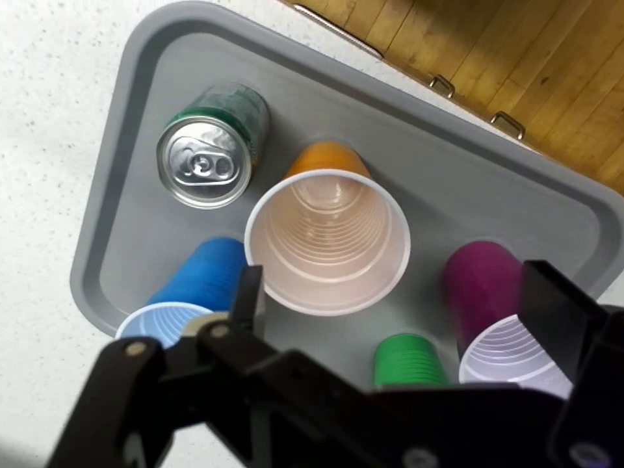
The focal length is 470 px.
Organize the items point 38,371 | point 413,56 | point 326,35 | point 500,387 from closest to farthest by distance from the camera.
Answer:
point 500,387
point 326,35
point 38,371
point 413,56

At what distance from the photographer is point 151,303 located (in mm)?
301

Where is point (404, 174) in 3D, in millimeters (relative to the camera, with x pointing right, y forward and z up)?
(72, 371, 46)

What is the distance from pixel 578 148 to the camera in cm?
124.7

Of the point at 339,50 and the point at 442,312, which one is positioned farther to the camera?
the point at 442,312

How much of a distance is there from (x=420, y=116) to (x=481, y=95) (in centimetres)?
96.0

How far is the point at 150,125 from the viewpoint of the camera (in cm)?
35.8

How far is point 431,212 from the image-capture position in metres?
0.385

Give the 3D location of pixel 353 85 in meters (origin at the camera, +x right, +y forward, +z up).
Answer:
(0.029, 0.328, 0.103)

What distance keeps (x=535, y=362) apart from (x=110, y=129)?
355 millimetres

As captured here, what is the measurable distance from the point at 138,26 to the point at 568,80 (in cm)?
115.1

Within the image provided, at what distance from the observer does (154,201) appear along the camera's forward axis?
388mm

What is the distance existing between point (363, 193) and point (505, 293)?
0.392ft

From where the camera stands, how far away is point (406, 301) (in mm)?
425

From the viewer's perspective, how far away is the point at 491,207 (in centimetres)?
38.1

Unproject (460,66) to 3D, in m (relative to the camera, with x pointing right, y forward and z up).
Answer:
(0.361, 1.158, 0.408)

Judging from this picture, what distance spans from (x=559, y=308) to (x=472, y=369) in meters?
0.217

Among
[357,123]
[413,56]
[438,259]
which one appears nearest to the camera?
[357,123]

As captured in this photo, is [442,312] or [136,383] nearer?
[136,383]

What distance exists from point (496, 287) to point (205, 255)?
0.215 m

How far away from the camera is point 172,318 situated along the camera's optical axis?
0.361 m

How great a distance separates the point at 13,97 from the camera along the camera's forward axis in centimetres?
35.4

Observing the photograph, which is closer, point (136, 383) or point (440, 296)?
point (136, 383)
